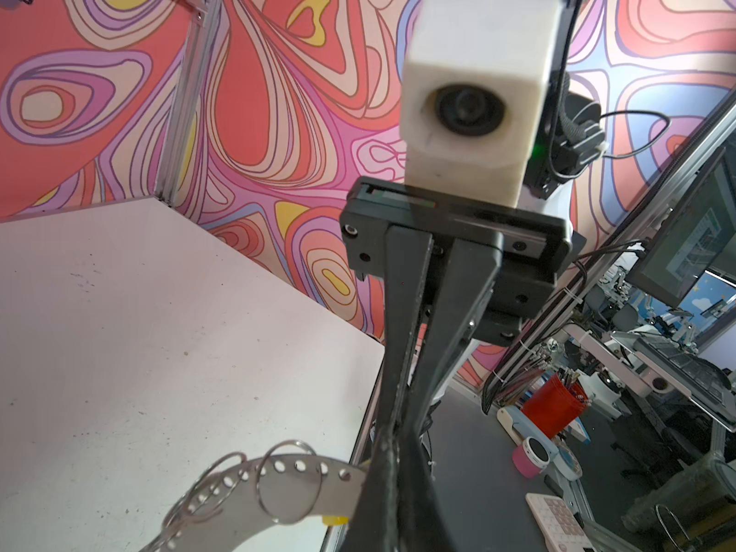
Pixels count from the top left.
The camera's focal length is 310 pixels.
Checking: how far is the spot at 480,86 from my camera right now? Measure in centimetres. 7.2 cm
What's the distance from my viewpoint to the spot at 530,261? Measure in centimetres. 13.9 cm
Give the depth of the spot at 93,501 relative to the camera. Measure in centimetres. 36.3 cm
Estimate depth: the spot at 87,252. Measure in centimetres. 61.6 cm
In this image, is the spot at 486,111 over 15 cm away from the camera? nope
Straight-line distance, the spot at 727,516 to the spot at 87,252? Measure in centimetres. 282.1 cm
